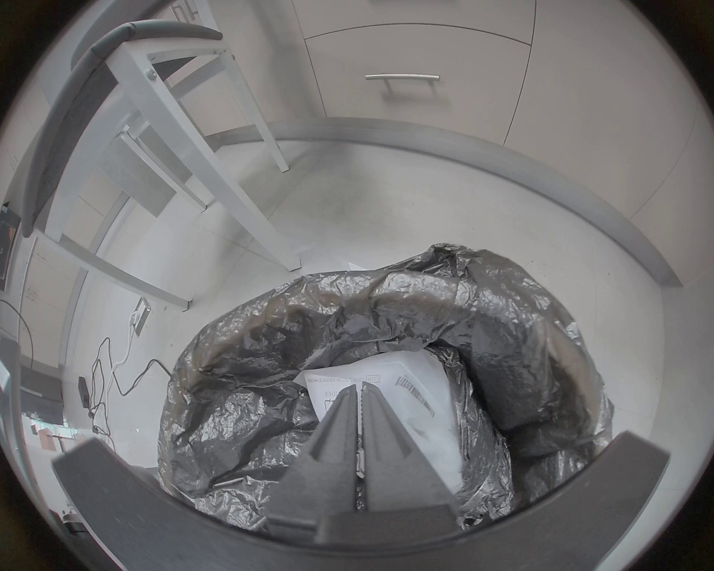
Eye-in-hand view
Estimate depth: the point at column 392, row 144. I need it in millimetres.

492

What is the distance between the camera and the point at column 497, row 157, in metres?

0.351

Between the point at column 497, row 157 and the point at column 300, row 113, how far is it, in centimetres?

56.1

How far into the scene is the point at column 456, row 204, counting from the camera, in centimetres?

38.2

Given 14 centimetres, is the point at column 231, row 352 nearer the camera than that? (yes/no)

yes

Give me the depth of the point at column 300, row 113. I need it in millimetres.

448

